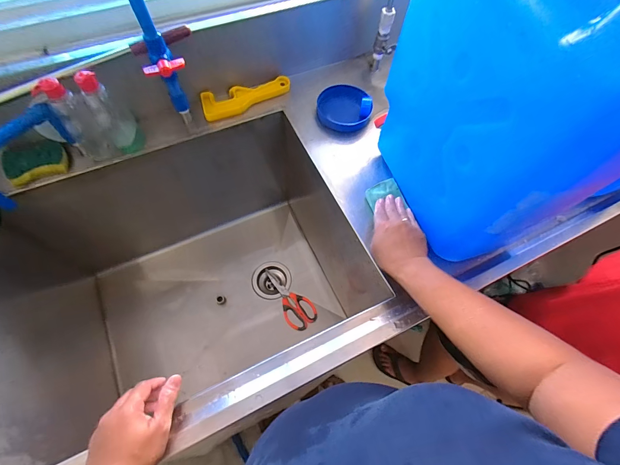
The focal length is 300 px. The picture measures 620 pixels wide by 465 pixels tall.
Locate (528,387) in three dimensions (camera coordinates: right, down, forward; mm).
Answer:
(224, 159, 313)

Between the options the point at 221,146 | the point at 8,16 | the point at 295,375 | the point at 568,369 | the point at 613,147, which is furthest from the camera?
the point at 221,146

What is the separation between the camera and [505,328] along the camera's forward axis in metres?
0.340

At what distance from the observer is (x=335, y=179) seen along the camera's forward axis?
1.966 ft

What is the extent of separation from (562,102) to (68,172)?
741 millimetres

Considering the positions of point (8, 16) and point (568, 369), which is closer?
point (568, 369)

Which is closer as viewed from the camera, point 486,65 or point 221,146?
point 486,65

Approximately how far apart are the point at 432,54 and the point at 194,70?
0.455 metres

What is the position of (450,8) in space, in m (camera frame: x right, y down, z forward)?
(0.156, -0.248, 0.338)

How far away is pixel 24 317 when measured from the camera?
547 mm

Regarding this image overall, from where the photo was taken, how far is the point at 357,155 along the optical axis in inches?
24.80

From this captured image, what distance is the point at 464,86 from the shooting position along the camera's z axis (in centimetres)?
34.0

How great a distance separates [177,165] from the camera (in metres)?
1.063

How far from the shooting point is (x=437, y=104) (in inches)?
15.32

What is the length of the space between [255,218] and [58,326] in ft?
1.915

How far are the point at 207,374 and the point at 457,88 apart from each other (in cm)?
81.2

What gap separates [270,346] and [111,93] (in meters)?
0.671

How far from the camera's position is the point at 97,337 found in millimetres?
750

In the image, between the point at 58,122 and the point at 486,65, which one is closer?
the point at 486,65

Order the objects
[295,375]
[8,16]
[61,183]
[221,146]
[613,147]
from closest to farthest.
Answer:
[613,147] → [295,375] → [8,16] → [61,183] → [221,146]

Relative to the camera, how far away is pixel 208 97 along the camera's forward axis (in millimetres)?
643

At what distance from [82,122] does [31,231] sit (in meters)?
0.352

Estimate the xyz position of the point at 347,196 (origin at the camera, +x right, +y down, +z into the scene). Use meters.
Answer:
(0.072, -0.069, 0.584)
